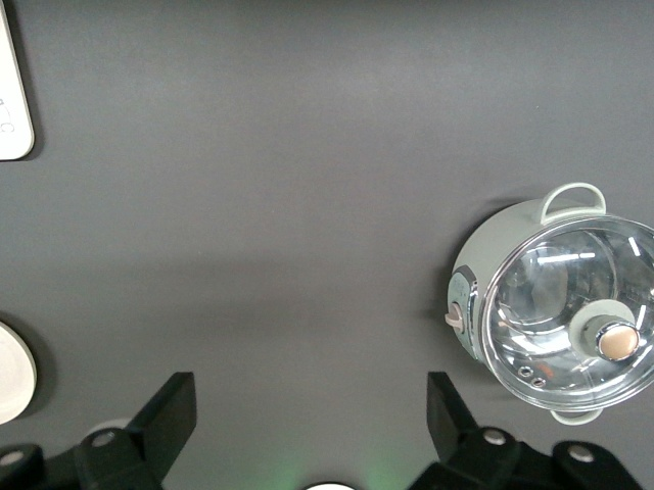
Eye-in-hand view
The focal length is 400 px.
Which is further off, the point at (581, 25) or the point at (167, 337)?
That would be the point at (167, 337).

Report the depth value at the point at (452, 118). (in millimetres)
Approximately 520 millimeters.

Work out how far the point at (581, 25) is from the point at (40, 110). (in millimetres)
Approximately 710 millimeters.

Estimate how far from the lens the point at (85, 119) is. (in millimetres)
Estimated at 525 millimeters.

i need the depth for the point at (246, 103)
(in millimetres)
I'd say 518 millimeters.

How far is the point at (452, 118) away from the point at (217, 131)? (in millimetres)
The distance is about 313 millimeters.

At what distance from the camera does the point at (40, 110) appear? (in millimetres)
523 millimeters or so.

